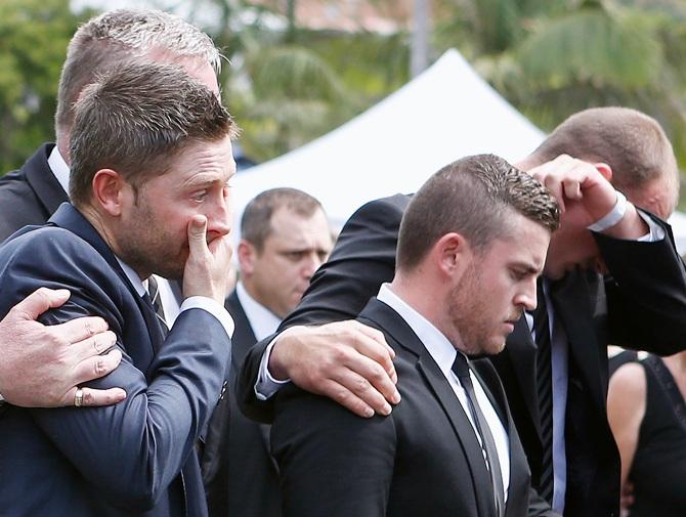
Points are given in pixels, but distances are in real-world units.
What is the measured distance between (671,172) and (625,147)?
0.31 m

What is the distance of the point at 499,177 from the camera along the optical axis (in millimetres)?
5354

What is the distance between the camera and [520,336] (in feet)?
20.8

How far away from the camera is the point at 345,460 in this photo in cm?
468

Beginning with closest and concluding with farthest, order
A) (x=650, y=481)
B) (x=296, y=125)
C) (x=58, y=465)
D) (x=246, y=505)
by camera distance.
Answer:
(x=58, y=465)
(x=246, y=505)
(x=650, y=481)
(x=296, y=125)

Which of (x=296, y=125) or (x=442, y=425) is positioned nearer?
(x=442, y=425)

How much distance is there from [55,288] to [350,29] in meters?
41.6

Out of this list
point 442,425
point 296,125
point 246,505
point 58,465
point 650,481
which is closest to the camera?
point 58,465

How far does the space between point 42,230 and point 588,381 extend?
2.91m

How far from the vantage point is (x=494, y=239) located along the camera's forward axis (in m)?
5.20

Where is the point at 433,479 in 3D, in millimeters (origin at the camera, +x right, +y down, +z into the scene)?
(200, 489, 4809)

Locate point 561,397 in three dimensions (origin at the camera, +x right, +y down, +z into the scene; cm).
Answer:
(68, 43, 677)

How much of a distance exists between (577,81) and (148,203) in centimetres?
3472

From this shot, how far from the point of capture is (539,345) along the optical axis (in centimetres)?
678

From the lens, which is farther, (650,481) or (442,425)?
(650,481)

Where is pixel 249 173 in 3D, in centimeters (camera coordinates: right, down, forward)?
(-69, -63, 1603)

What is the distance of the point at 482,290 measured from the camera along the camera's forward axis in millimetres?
5177

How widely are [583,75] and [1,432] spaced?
34.9 m

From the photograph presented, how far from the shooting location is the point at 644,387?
9359 millimetres

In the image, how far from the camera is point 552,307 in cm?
684

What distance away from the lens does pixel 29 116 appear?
39.0 m

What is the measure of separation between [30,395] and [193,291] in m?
0.57
